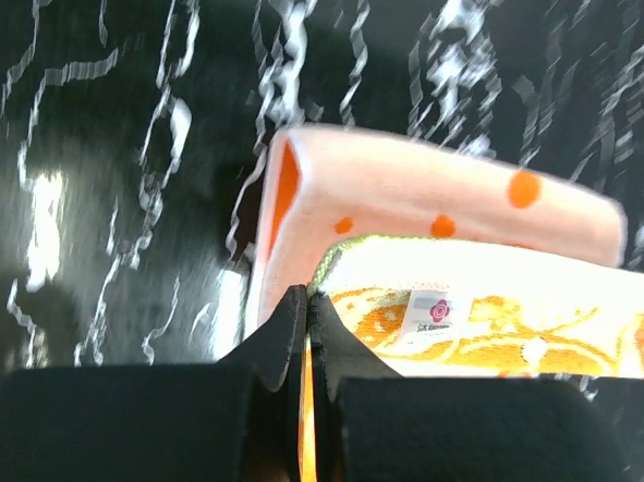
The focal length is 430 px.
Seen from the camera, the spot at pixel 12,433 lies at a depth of 0.030 metres.
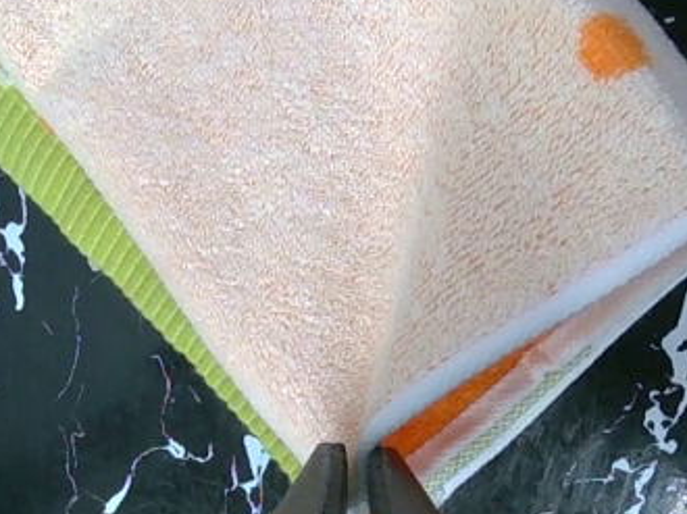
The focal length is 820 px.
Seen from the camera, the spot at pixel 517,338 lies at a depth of 0.149 metres.
